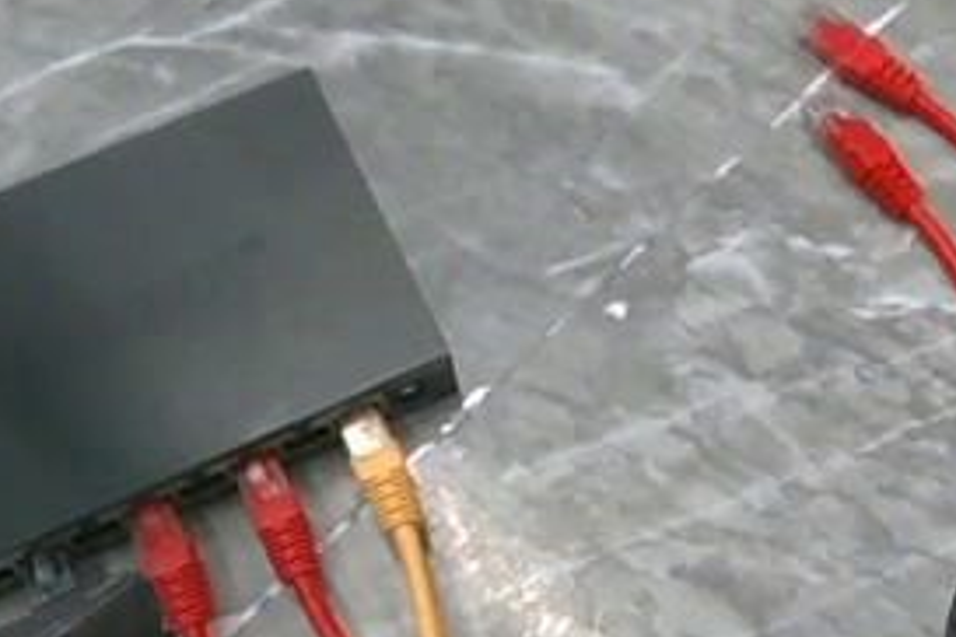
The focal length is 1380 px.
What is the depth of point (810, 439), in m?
0.376
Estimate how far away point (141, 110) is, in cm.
41.2
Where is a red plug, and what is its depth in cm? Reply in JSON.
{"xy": [274, 509], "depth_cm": 35.1}
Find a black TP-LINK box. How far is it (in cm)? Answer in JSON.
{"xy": [89, 341], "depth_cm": 35.8}
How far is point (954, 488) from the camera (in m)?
0.371
